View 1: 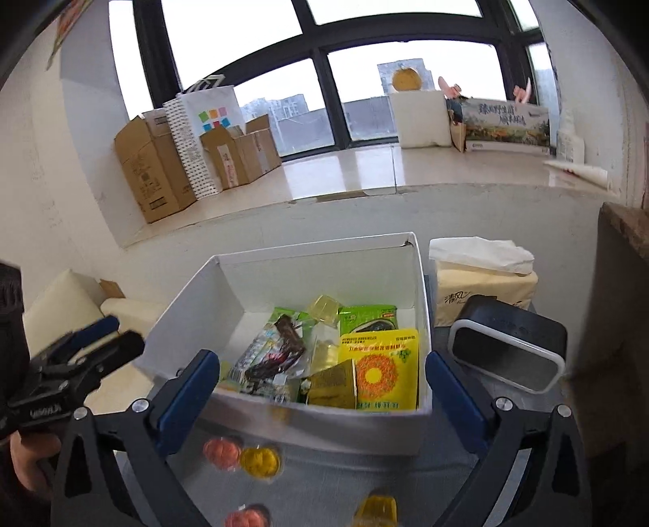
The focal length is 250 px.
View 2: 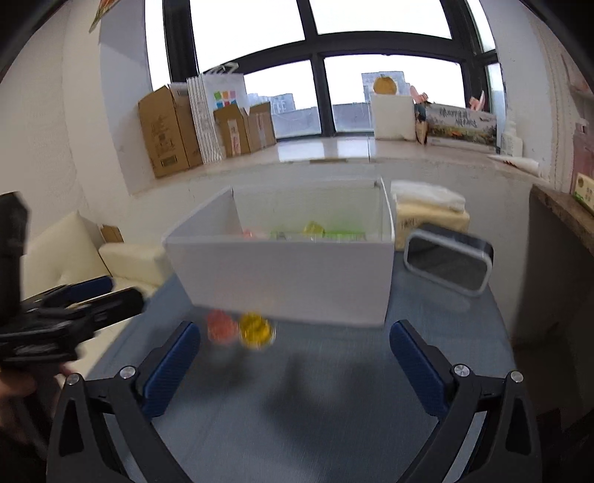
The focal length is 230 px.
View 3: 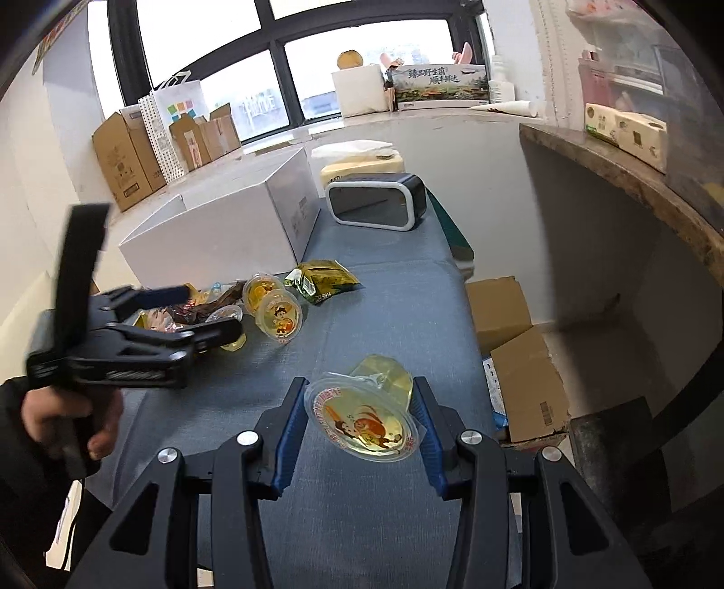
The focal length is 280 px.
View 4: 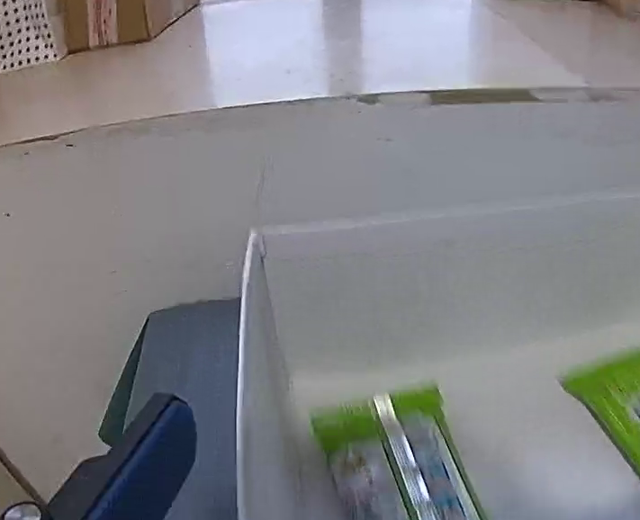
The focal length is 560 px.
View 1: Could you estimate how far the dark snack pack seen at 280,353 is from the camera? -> It's roughly 284 millimeters from the lens.
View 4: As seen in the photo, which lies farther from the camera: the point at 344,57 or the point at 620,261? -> That would be the point at 344,57.
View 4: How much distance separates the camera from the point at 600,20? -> 596 millimeters or so.
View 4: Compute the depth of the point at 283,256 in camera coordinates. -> 302 millimeters, roughly.
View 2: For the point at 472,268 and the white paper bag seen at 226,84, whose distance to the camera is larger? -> The white paper bag seen at 226,84, it's more distant.
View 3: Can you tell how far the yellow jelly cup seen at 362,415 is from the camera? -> The camera is 95 millimeters from the yellow jelly cup seen at 362,415.
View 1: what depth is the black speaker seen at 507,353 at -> About 184 millimeters.
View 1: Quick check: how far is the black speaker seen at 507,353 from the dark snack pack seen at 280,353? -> Roughly 250 millimeters in a straight line.
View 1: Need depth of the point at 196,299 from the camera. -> Around 315 millimeters.
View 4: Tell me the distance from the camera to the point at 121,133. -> 418 millimeters, roughly.
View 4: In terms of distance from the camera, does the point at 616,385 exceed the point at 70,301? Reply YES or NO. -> NO.
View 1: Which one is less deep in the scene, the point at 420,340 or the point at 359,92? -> The point at 420,340 is closer.
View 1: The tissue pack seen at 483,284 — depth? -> It's about 232 millimeters away.
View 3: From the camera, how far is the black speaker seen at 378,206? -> That's 348 millimeters.
